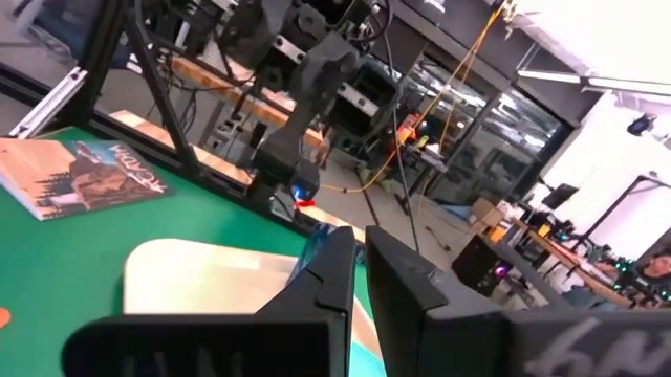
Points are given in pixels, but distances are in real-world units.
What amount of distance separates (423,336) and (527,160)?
547.5 cm

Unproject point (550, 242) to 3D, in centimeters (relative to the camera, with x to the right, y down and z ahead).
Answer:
(211.3, 53.6, 330.1)

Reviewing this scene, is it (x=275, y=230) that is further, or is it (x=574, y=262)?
(x=574, y=262)

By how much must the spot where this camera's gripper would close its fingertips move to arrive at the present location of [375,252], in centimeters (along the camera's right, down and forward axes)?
(0.0, -0.2, -2.1)

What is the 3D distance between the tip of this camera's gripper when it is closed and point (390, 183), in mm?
5052

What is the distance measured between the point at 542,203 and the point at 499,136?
1156mm

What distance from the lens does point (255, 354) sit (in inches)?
1.43

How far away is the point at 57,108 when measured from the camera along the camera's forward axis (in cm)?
56.5

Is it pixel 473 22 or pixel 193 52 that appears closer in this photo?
pixel 193 52

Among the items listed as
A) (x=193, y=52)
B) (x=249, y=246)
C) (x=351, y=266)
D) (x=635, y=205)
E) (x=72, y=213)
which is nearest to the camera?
(x=351, y=266)

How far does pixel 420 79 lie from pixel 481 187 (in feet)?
5.977

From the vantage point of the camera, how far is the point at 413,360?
2.59 inches

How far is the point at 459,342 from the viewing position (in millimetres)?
48

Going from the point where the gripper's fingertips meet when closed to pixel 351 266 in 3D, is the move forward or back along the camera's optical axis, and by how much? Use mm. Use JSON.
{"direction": "back", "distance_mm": 31}

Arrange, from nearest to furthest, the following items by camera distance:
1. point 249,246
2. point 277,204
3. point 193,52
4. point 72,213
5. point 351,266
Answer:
1. point 351,266
2. point 72,213
3. point 249,246
4. point 277,204
5. point 193,52

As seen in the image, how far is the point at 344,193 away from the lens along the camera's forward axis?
403.3 cm

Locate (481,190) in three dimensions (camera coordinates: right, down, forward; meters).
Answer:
(2.155, 0.042, 4.961)

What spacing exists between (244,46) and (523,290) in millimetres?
3884

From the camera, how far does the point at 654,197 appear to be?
3.845 meters

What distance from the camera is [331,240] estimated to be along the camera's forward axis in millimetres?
94

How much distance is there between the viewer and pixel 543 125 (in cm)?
460.0

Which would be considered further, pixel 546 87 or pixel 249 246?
pixel 546 87

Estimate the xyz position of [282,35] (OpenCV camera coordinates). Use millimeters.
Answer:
(-40, -120, 271)

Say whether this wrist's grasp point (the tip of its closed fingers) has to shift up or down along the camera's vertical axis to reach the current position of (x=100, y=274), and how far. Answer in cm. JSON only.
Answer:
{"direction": "down", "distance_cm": 8.3}

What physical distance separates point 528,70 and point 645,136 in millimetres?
1491

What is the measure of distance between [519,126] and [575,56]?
101.0 centimetres

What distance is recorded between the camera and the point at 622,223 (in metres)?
3.957
